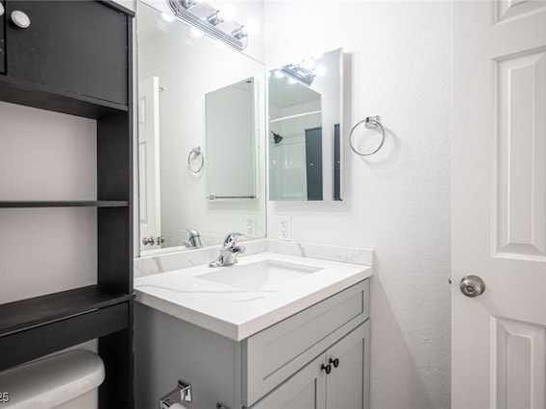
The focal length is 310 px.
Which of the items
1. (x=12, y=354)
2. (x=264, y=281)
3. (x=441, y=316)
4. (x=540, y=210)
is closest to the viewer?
(x=12, y=354)

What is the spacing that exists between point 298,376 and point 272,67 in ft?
5.32

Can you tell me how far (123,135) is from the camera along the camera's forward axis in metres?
1.04

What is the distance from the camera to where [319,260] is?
163cm

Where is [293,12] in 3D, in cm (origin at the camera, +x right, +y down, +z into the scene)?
(11, -107, 176)

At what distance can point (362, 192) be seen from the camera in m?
1.53

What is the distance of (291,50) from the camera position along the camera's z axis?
178cm

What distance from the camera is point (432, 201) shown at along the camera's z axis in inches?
53.0

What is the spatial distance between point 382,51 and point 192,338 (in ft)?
4.72

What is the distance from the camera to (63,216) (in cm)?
107

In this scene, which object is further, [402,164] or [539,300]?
[402,164]

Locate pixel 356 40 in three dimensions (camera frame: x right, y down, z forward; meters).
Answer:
(0.40, -0.80, 1.55)

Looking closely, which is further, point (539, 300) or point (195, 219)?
point (195, 219)

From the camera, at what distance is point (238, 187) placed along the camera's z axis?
1797 mm

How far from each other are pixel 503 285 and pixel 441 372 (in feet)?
1.81

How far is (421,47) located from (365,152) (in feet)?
1.60

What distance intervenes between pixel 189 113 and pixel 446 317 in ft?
4.79

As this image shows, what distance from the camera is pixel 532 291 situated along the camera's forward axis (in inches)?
38.8

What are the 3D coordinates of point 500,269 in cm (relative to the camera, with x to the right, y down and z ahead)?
(72, 21, 103)

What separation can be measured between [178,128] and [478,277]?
52.2 inches

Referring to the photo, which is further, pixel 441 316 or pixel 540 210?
pixel 441 316

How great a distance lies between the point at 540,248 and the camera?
3.20 ft

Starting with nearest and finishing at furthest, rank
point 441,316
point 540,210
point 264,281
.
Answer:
point 540,210 → point 441,316 → point 264,281
